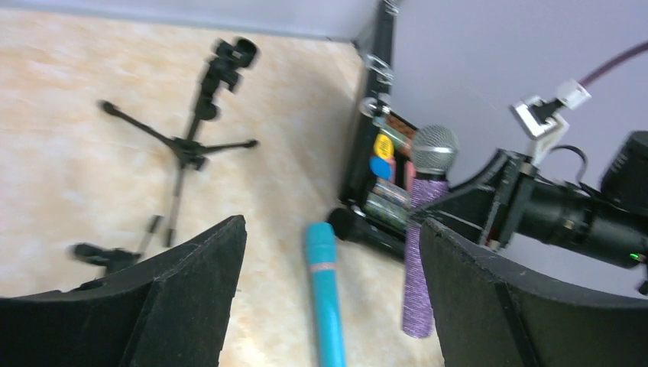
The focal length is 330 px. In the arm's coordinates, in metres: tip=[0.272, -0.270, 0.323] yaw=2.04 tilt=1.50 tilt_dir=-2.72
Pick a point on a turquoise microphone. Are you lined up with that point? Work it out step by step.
Turquoise microphone: pixel (320, 236)
Spot straight below the gripper: (192, 338)
Error right in the image ≈ 0.137 m
Error up in the image ≈ 0.140 m
Image right, in the arm's axes = (cos(yaw), sin(yaw)) = (cos(2.04), sin(2.04)) = (-0.452, 0.892)
Image up, in the arm's axes = (-sin(yaw), cos(yaw)) = (-0.892, -0.452)
Move = error right × image right + error up × image up = 0.137 × (-0.452, 0.892) + 0.140 × (-0.892, -0.452) = (-0.187, 0.059) m
Goal = tip + move = (0.272, -0.270) + (-0.187, 0.059) = (0.085, -0.211) m
Distance to move = √((-0.187)² + 0.059²) = 0.196 m
Lined up (within 0.02 m)? 0.196 ≥ 0.02, so no
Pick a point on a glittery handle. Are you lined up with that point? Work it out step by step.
Glittery handle: pixel (428, 190)
Spot straight below the gripper: (192, 338)
Error right in the image ≈ 0.169 m
Error up in the image ≈ 0.125 m
Image right, in the arm's axes = (cos(yaw), sin(yaw)) = (cos(2.04), sin(2.04)) = (-0.452, 0.892)
Image up, in the arm's axes = (-sin(yaw), cos(yaw)) = (-0.892, -0.452)
Move = error right × image right + error up × image up = 0.169 × (-0.452, 0.892) + 0.125 × (-0.892, -0.452) = (-0.188, 0.094) m
Goal = tip + move = (0.272, -0.270) + (-0.188, 0.094) = (0.084, -0.176) m
Distance to move = √((-0.188)² + 0.094²) = 0.210 m
Lined up (within 0.02 m)? 0.210 ≥ 0.02, so no
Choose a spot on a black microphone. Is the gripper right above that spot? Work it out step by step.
Black microphone: pixel (351, 228)
Spot straight below the gripper: (192, 338)
Error right in the image ≈ 0.189 m
Error up in the image ≈ 0.165 m
Image right, in the arm's axes = (cos(yaw), sin(yaw)) = (cos(2.04), sin(2.04)) = (-0.452, 0.892)
Image up, in the arm's axes = (-sin(yaw), cos(yaw)) = (-0.892, -0.452)
Move = error right × image right + error up × image up = 0.189 × (-0.452, 0.892) + 0.165 × (-0.892, -0.452) = (-0.233, 0.094) m
Goal = tip + move = (0.272, -0.270) + (-0.233, 0.094) = (0.039, -0.176) m
Distance to move = √((-0.233)² + 0.094²) = 0.251 m
Lined up (within 0.02 m)? 0.251 ≥ 0.02, so no
